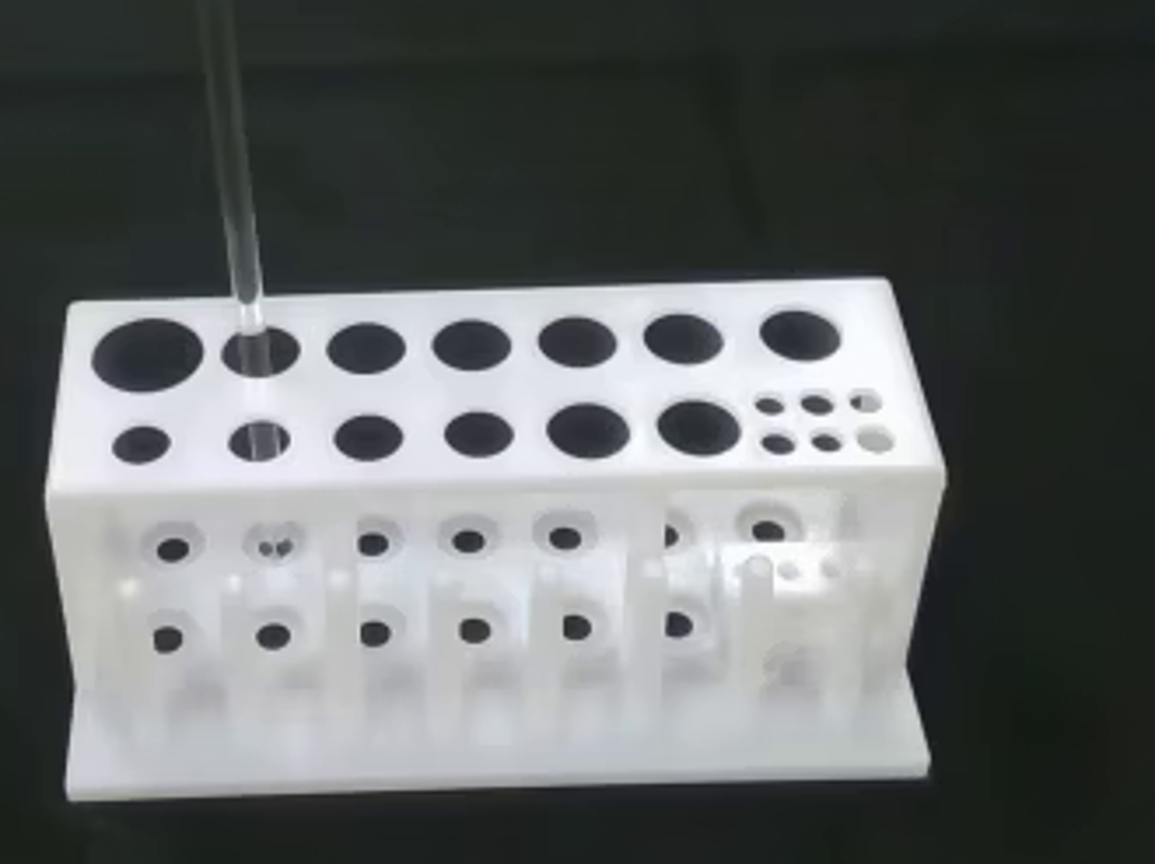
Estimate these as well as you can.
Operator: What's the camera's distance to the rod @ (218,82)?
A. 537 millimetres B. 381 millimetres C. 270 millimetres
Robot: A
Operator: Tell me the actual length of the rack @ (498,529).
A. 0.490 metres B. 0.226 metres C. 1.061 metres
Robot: B
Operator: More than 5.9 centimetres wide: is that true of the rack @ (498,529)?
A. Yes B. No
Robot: A
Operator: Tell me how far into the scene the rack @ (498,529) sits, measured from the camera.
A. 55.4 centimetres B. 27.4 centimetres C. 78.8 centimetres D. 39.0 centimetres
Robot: A
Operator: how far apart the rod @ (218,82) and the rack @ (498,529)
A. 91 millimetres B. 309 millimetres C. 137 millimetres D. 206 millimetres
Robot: C
